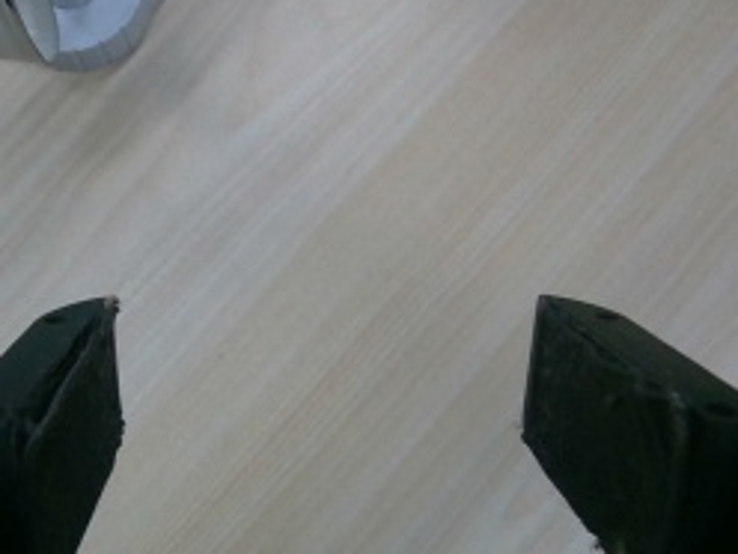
Depth to the stand at x=93, y=46, please. Report lengths in centimeters.

about 23.3cm

Between the surface at x=132, y=31 and the surface at x=712, y=111, what's closest to the camera?

the surface at x=132, y=31

How far does the camera sit from the surface at x=382, y=341? Report lengths in centimeters.

about 24.5cm

Camera distance of the surface at x=641, y=141? Report lengths in centimeters.

about 27.6cm

Camera distance of the surface at x=569, y=439? Report lengths in centimeters.

about 9.3cm

how far away is the stand at x=93, y=46 from the surface at x=712, y=111
Report lengths in centimeters.

about 24.6cm

distance camera the surface at x=260, y=81
Report lengths in centimeters.

about 25.5cm

